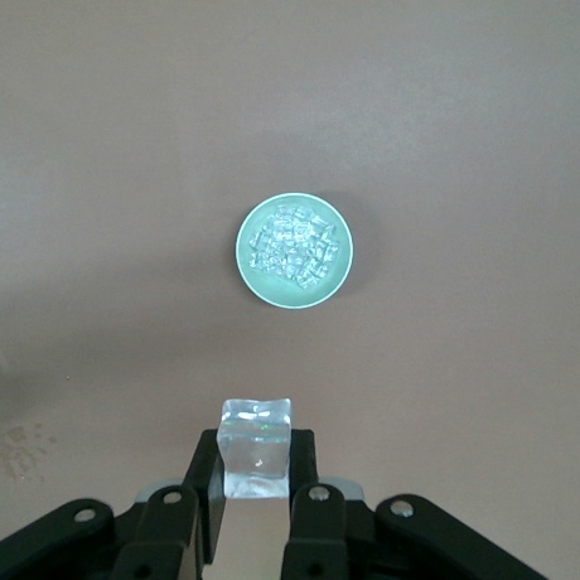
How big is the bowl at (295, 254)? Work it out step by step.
Real span ≈ 13.7 cm
Edges: (236, 250), (353, 250)
Span in the image = 353 − 236 = 117 px
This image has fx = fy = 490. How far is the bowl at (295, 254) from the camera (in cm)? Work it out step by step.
Depth = focal length × real span / span in the image = 490 × 13.7 / 117 = 57.4 cm
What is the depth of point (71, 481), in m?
0.681
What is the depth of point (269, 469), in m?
0.144
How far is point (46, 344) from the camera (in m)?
0.641
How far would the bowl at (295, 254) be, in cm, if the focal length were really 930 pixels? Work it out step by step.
Depth = focal length × real span / span in the image = 930 × 13.7 / 117 = 108.9 cm
